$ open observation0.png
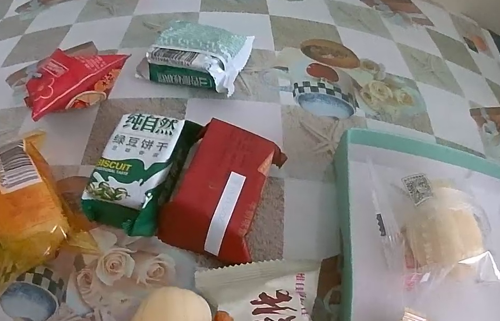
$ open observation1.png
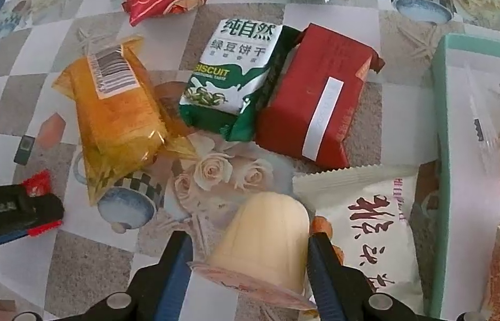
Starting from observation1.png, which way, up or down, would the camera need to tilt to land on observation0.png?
Up.
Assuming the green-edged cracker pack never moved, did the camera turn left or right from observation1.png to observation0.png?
Right.
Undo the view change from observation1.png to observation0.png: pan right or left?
Left.
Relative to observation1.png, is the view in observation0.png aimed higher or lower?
Higher.
